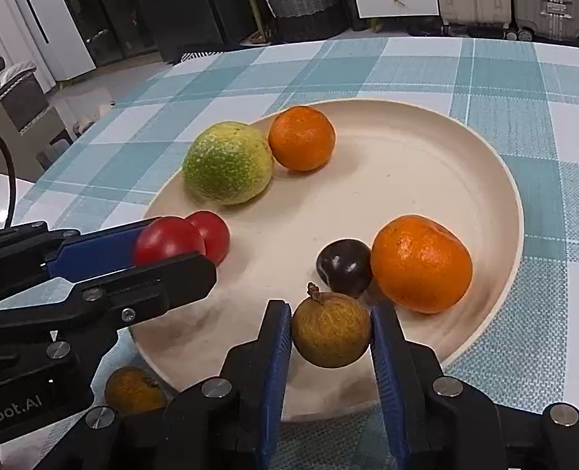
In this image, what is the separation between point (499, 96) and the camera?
0.268m

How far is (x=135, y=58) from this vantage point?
2.541 m

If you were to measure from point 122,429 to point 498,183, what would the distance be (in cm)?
19.0

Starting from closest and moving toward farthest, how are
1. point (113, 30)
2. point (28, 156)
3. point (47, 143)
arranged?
1. point (28, 156)
2. point (47, 143)
3. point (113, 30)

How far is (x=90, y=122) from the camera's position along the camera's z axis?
1895mm

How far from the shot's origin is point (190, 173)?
0.772 feet

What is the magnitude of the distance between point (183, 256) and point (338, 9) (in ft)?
6.548

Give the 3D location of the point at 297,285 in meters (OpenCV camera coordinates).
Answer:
(0.004, 0.026, 0.200)

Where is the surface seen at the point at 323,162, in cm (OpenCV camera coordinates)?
(2.2, -4.7, 25.2)

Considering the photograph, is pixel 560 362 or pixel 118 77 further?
pixel 118 77

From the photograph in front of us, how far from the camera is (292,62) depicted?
1.390 ft

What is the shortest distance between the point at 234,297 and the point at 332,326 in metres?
0.098

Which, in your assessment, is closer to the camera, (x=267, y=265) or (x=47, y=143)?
(x=267, y=265)

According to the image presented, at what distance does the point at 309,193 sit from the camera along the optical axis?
9.64 inches

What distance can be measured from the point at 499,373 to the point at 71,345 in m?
0.161

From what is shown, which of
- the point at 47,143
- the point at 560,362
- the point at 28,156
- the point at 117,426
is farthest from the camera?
the point at 47,143

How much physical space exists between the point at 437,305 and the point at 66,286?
264mm

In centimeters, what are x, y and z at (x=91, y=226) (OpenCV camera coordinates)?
(-17.3, -0.6, 30.7)

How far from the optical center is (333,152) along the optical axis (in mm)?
264

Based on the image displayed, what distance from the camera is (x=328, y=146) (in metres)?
0.245

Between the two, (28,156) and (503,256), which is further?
(28,156)

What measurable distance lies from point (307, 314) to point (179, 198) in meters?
0.160

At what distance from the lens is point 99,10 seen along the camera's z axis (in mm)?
2270
